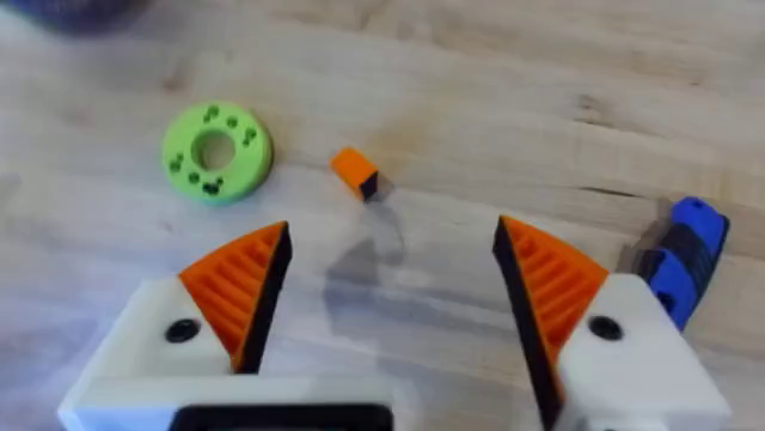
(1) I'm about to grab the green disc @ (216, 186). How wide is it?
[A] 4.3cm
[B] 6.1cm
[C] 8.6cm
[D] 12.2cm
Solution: C
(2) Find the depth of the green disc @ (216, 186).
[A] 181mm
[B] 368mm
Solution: B
